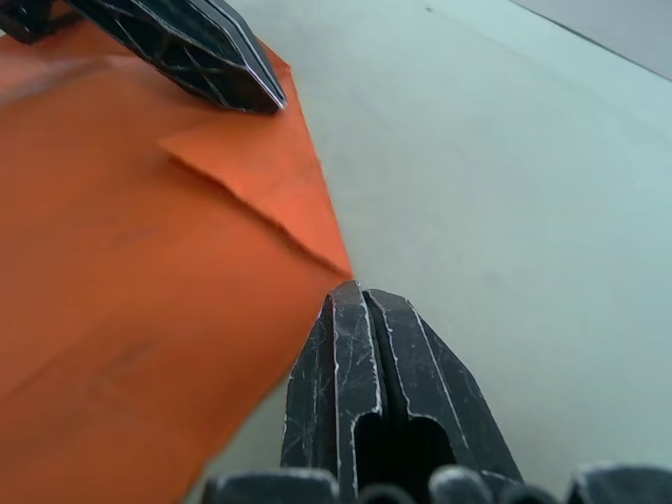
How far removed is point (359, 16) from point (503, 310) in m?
0.162

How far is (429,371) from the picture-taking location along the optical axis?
6.4 centimetres

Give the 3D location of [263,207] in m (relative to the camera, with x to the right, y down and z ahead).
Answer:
(-0.021, -0.012, 0.119)

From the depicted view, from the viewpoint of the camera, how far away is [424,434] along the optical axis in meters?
0.058

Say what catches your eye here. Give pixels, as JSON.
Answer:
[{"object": "sheet", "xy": [159, 273]}]

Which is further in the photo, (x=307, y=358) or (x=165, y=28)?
(x=165, y=28)

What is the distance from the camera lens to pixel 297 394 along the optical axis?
2.48 inches

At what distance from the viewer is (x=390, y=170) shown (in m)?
0.138

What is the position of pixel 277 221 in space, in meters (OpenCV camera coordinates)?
(-0.017, -0.008, 0.117)

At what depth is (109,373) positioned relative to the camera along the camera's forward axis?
91 mm

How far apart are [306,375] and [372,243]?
0.059m

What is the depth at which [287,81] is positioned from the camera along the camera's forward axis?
16.0 cm

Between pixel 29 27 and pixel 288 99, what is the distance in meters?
0.108

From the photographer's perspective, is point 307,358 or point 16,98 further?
point 16,98

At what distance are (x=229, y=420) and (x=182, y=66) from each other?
11.0cm

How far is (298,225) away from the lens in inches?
4.61

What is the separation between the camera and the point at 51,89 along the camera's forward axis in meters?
0.151
